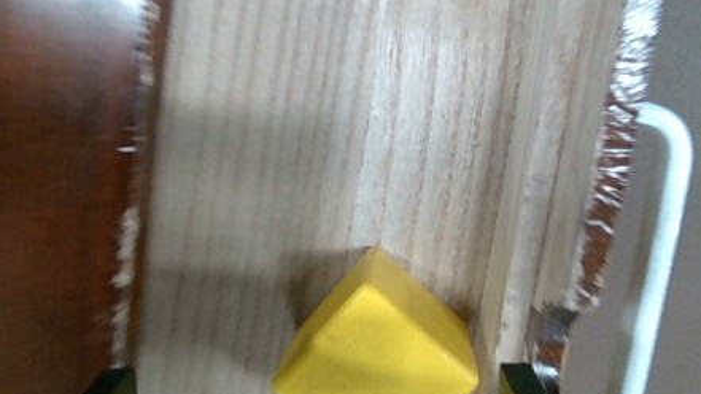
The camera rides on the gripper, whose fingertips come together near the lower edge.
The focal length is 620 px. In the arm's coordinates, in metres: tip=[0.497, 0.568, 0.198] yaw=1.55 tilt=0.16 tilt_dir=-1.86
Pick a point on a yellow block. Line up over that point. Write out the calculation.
Yellow block: pixel (375, 372)
Going straight down, the gripper lands at: (338, 337)
Offset right in the picture ~ 0.012 m
Offset up in the picture ~ -0.011 m
Picture right, in the arm's axes = (cos(yaw), sin(yaw)) = (cos(1.55), sin(1.55)) = (0.021, 1.000)
Picture up, in the arm's axes = (-sin(yaw), cos(yaw)) = (-1.000, 0.021)
Move = offset right * picture right + offset up * picture up = 0.012 * (0.021, 1.000) + (-0.011) * (-1.000, 0.021) = (0.011, 0.012) m
Target = tip + move = (0.497, 0.568) + (0.011, 0.012) = (0.508, 0.580) m
Length of the move = sqrt(0.011**2 + 0.012**2) = 0.016 m
Lined up before the move (within 0.02 m)? 0.016 < 0.02, so yes
